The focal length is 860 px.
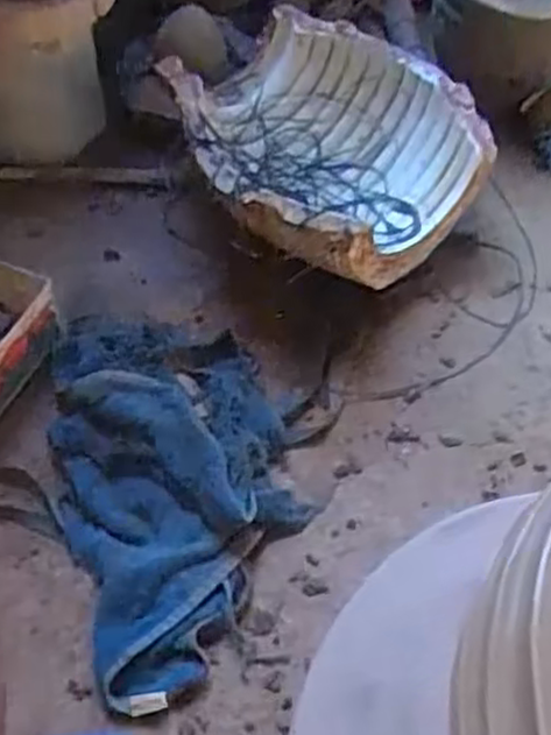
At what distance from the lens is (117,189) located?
1077 mm

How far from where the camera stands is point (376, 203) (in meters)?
1.03

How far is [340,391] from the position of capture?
92.7 cm

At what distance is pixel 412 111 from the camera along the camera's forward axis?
1.05 m

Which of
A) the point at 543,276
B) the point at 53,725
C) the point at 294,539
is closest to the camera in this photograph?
the point at 53,725

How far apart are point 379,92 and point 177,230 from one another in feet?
0.98

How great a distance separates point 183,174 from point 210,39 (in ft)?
0.58

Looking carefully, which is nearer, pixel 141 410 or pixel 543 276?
pixel 141 410

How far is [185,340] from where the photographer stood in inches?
38.07

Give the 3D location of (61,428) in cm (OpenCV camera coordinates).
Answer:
(-21.3, 6.0, 85.4)

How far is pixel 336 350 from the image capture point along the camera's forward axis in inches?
37.34

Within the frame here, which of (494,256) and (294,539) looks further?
(494,256)

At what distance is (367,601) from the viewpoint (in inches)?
20.50

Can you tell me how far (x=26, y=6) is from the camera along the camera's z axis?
96.3cm

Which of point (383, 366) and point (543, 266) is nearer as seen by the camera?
point (383, 366)

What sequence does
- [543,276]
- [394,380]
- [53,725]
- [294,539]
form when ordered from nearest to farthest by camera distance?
1. [53,725]
2. [294,539]
3. [394,380]
4. [543,276]

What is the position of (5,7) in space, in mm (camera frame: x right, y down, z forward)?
(-305, -406, 974)

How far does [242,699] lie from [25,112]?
716mm

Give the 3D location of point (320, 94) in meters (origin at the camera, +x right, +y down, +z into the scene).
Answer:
(0.056, -0.336, 1.063)

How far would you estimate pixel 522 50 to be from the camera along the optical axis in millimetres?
1121

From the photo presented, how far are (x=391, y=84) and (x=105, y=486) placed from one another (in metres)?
0.59

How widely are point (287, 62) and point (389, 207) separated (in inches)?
8.85

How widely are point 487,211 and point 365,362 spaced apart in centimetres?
27.6
